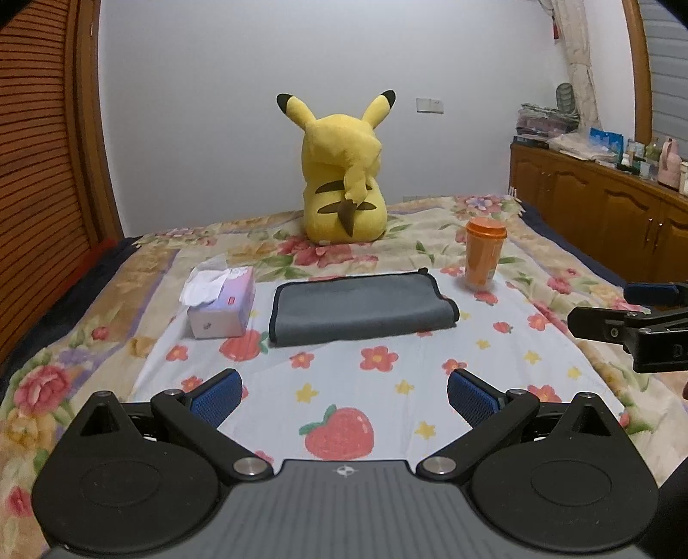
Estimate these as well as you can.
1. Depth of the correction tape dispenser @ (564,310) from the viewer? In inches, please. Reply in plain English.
I don't see a correction tape dispenser.
2. Can you see a yellow plush toy? (yes/no)
Yes.
3. Is an orange lidded cup in the frame? (yes/no)
Yes.
4. Find a wooden cabinet and give the pixel.
(602,214)
